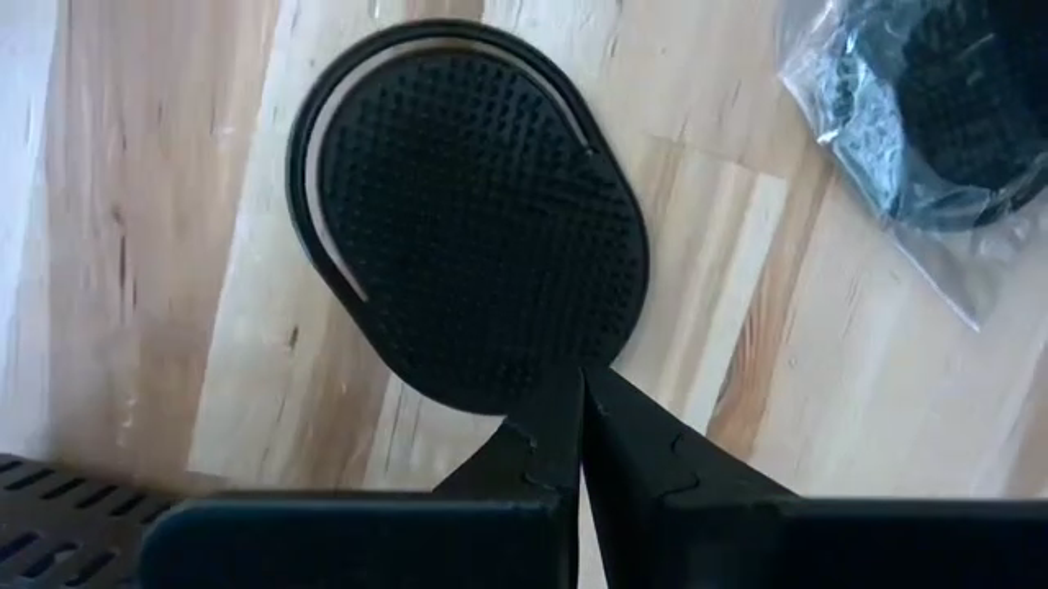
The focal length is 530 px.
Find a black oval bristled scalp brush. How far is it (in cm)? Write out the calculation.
Position in the image: (467, 220)
Edge pixels: (328, 283), (604, 140)
Apparent size = √((604 - 328)² + (283 - 140)²) = 311 px
Physical size ≈ 7.9 cm
Distance = focal length × physical size / apparent size = 530 × 7.9 / 311 = 13.5 cm
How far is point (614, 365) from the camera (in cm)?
14.8
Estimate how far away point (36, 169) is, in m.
0.123
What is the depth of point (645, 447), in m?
0.068
